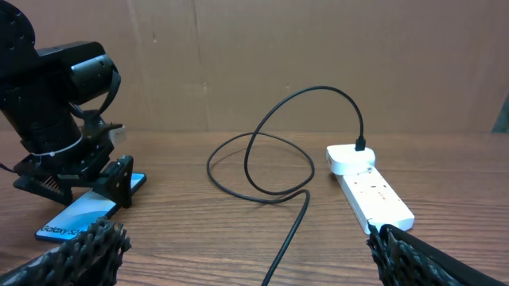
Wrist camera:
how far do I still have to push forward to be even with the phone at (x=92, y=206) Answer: about 9.2 inches
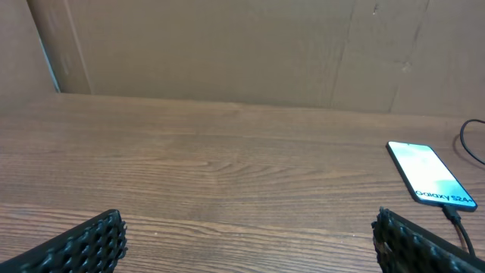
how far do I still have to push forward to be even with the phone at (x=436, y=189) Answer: about 8.4 inches
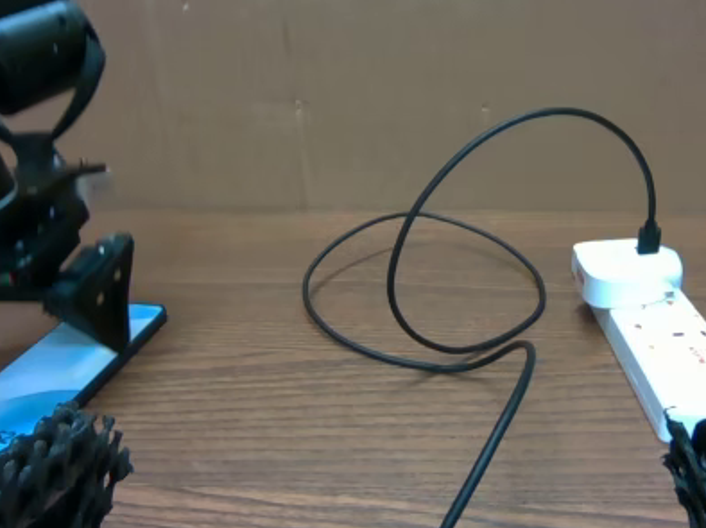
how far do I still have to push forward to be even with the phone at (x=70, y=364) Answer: about 9.8 inches
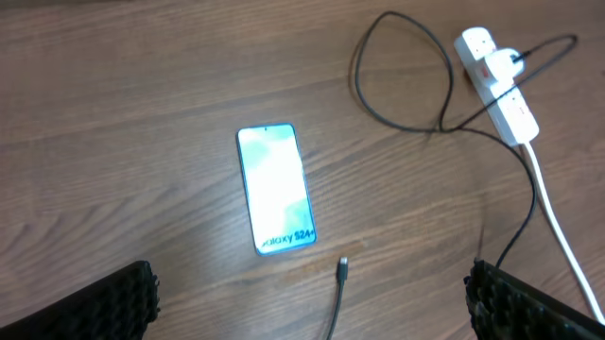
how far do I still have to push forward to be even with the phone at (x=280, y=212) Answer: about 9.7 inches
